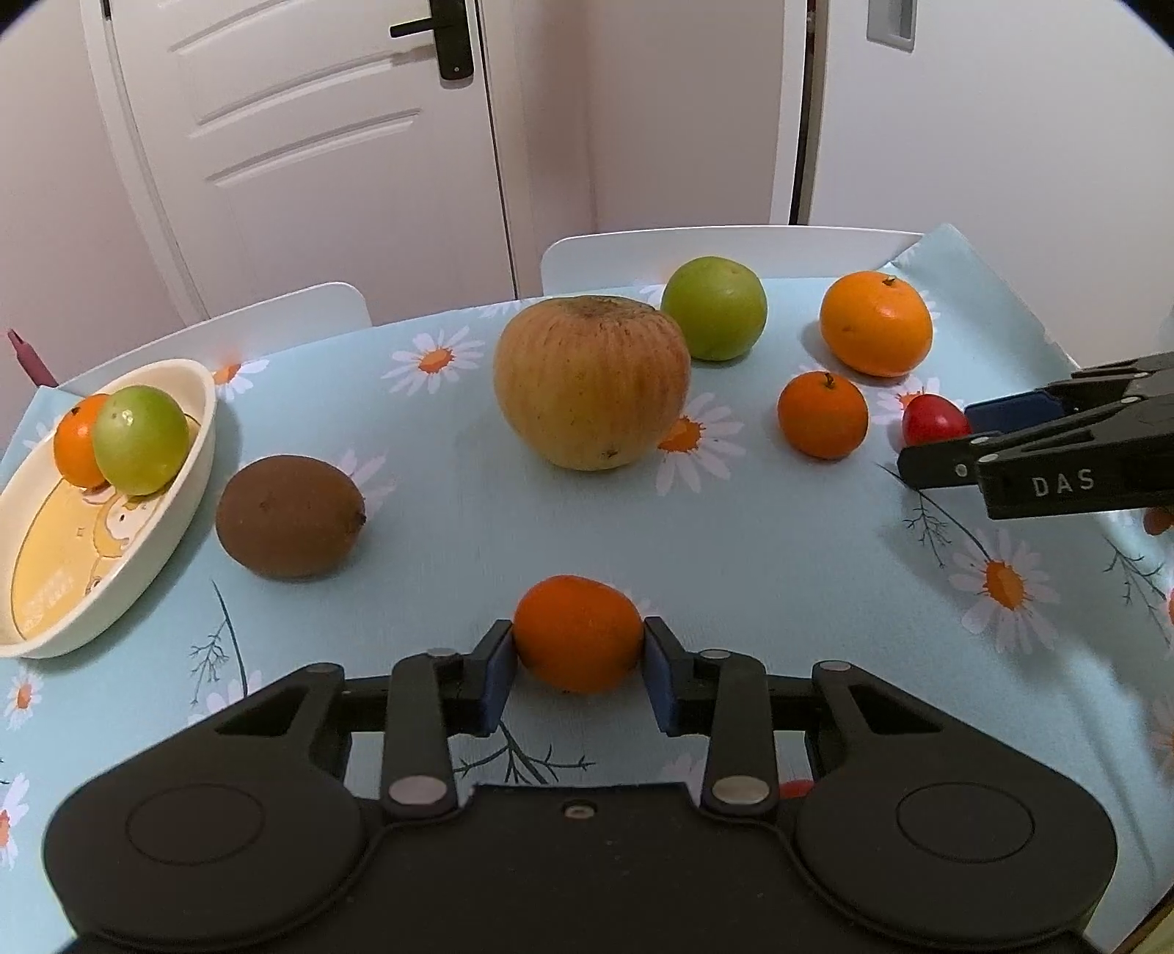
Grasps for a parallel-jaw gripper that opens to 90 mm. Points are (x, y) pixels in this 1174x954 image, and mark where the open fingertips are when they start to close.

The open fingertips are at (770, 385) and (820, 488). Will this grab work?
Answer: Yes

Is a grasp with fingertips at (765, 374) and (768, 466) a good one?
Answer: No

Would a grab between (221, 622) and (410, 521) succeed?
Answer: No

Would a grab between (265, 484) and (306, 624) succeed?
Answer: Yes

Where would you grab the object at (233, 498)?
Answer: [[219, 598], [371, 466]]

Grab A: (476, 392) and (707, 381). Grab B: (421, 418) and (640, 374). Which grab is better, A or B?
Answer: A

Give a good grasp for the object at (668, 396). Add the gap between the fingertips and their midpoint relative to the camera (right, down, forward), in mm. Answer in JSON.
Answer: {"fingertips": [[478, 394], [708, 393]], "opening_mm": 85, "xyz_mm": [4, -43, 197]}

